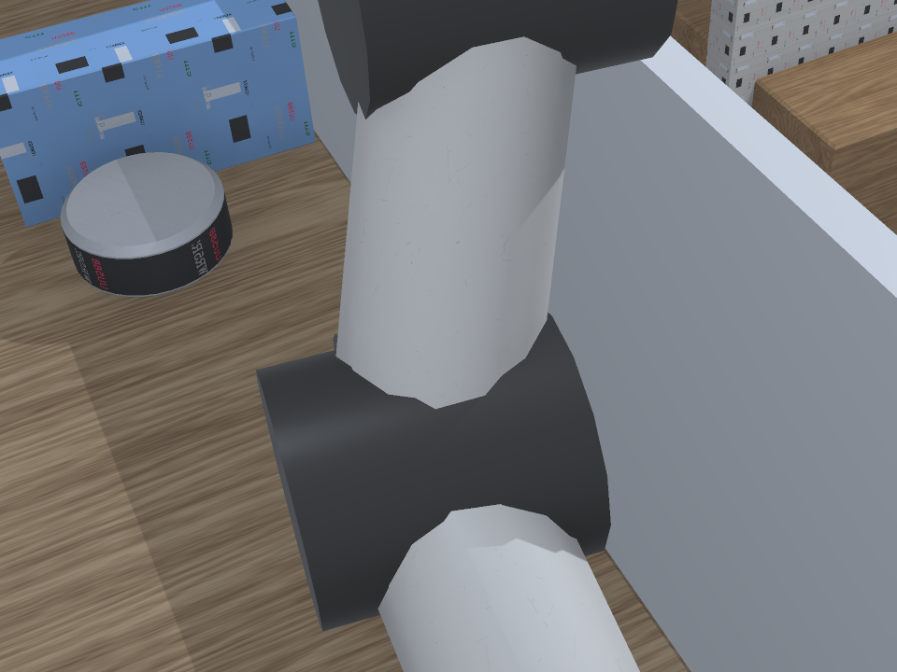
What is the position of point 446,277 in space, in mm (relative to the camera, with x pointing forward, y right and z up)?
(269, 0, 12)

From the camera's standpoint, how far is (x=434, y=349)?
272 mm

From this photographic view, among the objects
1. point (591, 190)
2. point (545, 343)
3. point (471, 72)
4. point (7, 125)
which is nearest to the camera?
point (471, 72)

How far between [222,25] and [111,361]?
0.633 feet

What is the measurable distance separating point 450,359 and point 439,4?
0.071 m

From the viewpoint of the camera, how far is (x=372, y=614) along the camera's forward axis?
0.938ft

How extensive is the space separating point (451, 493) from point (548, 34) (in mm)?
94

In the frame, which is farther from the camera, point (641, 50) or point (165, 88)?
point (165, 88)

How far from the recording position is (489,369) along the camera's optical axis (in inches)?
10.85

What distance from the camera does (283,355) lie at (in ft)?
2.142

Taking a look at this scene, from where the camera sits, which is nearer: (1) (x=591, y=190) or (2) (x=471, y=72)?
(2) (x=471, y=72)

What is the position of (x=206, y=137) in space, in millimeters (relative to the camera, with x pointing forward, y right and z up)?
(742, -135, 111)

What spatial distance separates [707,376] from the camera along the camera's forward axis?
58.9 centimetres

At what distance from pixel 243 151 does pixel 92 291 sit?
12.5cm

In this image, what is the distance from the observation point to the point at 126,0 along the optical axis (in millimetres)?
901

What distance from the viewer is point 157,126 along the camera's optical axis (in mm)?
725

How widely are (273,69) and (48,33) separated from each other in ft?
0.398

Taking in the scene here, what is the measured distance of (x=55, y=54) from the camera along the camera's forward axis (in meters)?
0.701

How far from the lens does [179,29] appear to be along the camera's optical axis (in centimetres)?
71.2

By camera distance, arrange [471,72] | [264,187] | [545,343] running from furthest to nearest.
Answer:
1. [264,187]
2. [545,343]
3. [471,72]

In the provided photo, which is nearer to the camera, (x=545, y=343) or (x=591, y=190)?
(x=545, y=343)

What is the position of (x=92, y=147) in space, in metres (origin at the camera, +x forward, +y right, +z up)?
(0.718, -0.192, 0.101)
